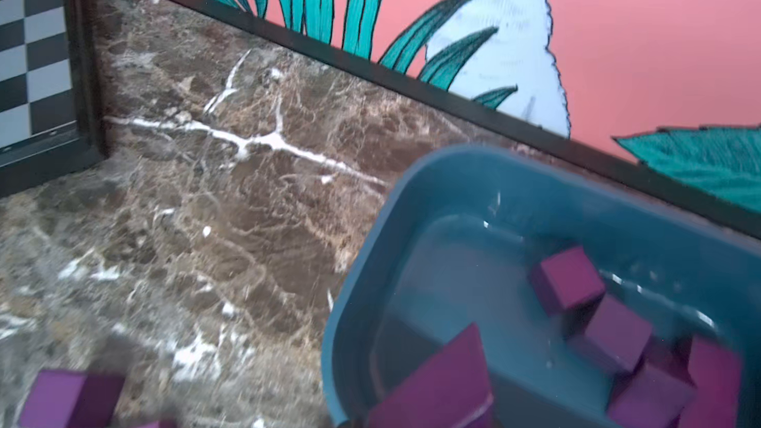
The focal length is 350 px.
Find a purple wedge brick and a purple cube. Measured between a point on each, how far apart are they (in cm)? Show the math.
Purple wedge brick: at (649, 397), depth ≈ 19.6 cm
Purple cube: at (72, 399), depth ≈ 19.3 cm
Difference across the image ≈ 32.4 cm
Depth difference = 19.6 − 19.3 = 0.3 cm
Total distance = √(difference across the image² + depth difference²) = √(32.4² + 0.3²) = 32.4 cm
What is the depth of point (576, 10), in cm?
22.9
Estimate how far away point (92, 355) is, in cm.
23.0
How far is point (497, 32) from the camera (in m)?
0.264
